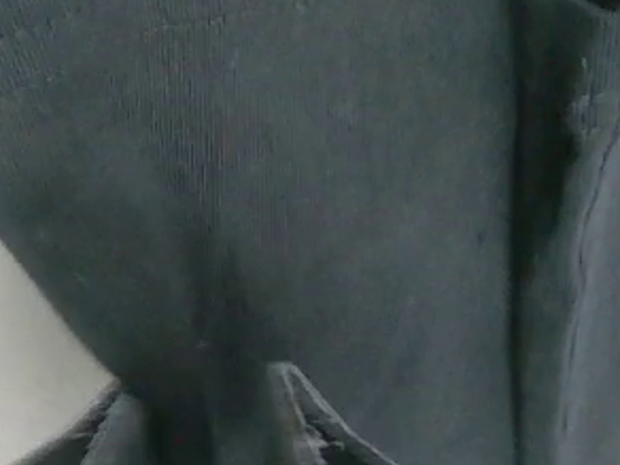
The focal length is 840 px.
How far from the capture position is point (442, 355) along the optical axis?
6.47 inches

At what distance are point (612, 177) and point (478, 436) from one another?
0.060 meters

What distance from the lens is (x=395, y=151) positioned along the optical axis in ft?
0.470

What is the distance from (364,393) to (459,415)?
0.087 ft

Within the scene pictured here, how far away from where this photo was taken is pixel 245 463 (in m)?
0.148

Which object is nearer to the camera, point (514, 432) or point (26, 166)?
point (26, 166)

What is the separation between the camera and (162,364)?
134 mm

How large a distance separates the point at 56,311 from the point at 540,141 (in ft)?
0.291

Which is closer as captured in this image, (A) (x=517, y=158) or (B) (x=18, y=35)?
(B) (x=18, y=35)

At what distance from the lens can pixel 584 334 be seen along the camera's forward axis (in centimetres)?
17.7

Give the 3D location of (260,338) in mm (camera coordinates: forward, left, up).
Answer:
(142, 9, -18)

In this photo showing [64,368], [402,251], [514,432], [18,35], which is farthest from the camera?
[514,432]

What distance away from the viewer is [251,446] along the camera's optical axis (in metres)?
0.148

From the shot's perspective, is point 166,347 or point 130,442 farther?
point 166,347

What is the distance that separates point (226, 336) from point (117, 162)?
36 millimetres

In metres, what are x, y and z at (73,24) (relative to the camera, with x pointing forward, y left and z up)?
(0.110, 0.032, 0.028)

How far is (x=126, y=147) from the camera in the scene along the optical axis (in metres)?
0.118

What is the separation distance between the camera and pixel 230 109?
125mm

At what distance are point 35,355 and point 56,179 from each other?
0.031 meters

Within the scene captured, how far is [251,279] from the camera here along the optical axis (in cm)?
13.6

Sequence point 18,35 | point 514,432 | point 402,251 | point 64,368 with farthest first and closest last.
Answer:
point 514,432 → point 402,251 → point 64,368 → point 18,35

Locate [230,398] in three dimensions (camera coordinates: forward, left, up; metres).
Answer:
(0.142, 0.014, -0.029)

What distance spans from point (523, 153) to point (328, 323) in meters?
0.047
